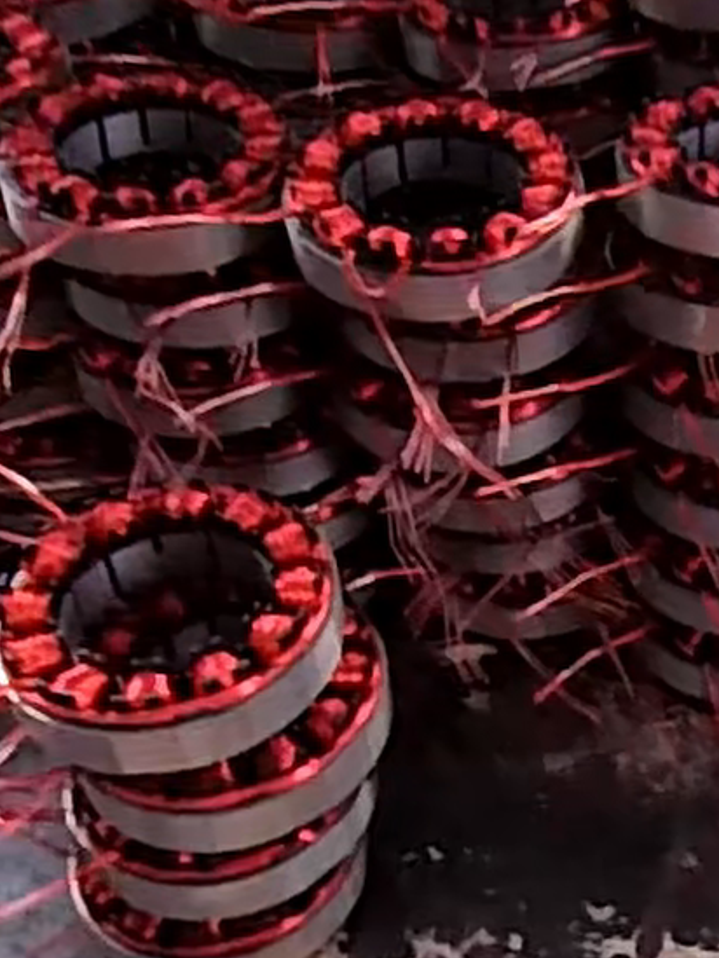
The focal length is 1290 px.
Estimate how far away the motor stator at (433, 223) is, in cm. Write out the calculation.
Opposite edges: (285, 216), (584, 216)
Actual size: about 8.9 cm
Size in the image = 584 - 285 = 299 px
Depth = focal length * actual size / size in the image = 1290 * 8.9 / 299 = 38.4 cm
